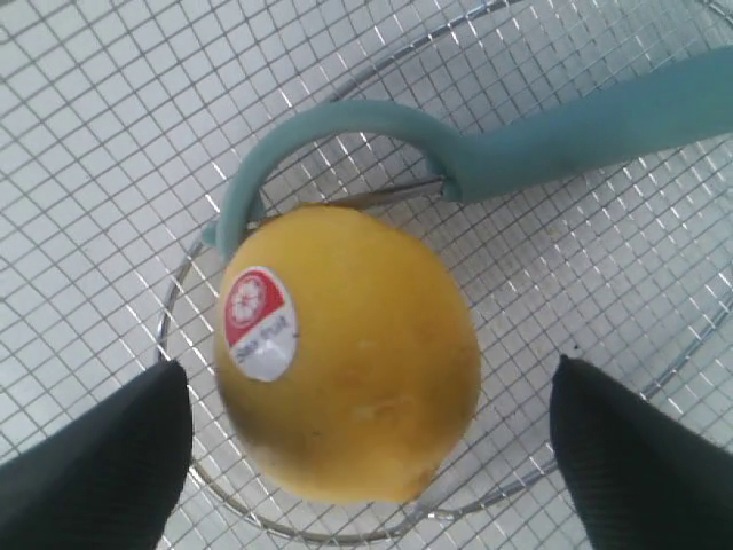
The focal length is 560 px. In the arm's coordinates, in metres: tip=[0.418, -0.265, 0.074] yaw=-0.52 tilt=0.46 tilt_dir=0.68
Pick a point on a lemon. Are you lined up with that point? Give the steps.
Lemon: at (349, 358)
Spot straight below the gripper: (372, 399)
Offset right in the image ~ -0.008 m
Offset up in the image ~ 0.012 m
Image right, in the arm's axes = (cos(yaw), sin(yaw)) = (cos(-0.52), sin(-0.52)) = (0.868, -0.497)
Image up, in the arm's axes = (-sin(yaw), cos(yaw)) = (0.497, 0.868)
Move = offset right * image right + offset up * image up = -0.008 * (0.868, -0.497) + 0.012 * (0.497, 0.868) = (-0.001, 0.014) m
Target = tip + move = (0.418, -0.265) + (-0.001, 0.014) = (0.417, -0.251) m
Distance to move = sqrt((-0.001)**2 + 0.014**2) = 0.014 m
Lined up (within 0.02 m)? 0.014 < 0.02, so yes
